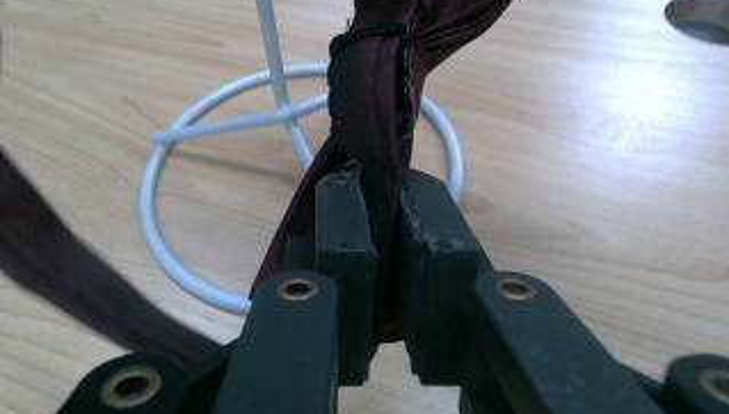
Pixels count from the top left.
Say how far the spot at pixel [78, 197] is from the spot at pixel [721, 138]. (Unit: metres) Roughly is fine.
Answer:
Approx. 0.27 metres
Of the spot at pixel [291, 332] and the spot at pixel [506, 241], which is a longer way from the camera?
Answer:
The spot at pixel [506, 241]
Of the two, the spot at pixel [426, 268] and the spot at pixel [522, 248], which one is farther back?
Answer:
The spot at pixel [522, 248]
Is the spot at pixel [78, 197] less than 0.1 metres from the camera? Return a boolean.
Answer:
False
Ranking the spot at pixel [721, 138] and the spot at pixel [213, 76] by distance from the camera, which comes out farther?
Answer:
The spot at pixel [213, 76]
